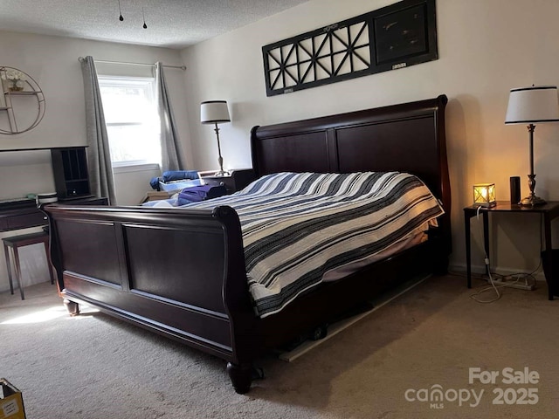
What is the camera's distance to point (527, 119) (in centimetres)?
279

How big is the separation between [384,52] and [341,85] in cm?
49

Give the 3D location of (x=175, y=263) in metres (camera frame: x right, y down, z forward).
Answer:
(-0.54, 0.28, 2.39)

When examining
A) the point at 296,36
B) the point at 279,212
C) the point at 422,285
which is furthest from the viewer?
the point at 296,36

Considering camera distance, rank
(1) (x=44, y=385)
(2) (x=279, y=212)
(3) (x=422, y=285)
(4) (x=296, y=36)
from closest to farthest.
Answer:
(1) (x=44, y=385) < (2) (x=279, y=212) < (3) (x=422, y=285) < (4) (x=296, y=36)

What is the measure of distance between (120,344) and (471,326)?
202 cm

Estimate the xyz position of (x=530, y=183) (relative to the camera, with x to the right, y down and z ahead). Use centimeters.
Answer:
(162, -17, 298)

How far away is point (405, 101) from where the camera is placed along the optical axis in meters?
3.64

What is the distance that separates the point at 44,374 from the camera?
2471 mm

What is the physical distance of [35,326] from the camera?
10.6 feet

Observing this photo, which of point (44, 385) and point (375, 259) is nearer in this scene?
point (44, 385)

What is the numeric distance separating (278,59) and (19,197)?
2.75 meters

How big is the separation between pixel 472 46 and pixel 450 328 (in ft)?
6.49

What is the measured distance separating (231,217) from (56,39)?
12.0 feet

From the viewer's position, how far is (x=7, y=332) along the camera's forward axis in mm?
3158

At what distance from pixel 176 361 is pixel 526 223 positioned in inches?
97.8

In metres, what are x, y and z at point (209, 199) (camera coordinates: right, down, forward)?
(-0.63, -0.09, 4.14)

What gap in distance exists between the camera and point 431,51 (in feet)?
11.3

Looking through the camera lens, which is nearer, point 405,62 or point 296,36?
point 405,62

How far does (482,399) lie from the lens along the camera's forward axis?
1.87 m

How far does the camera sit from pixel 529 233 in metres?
3.21

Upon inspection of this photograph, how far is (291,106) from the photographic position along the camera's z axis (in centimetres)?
446

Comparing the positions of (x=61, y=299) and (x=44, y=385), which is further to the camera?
(x=61, y=299)
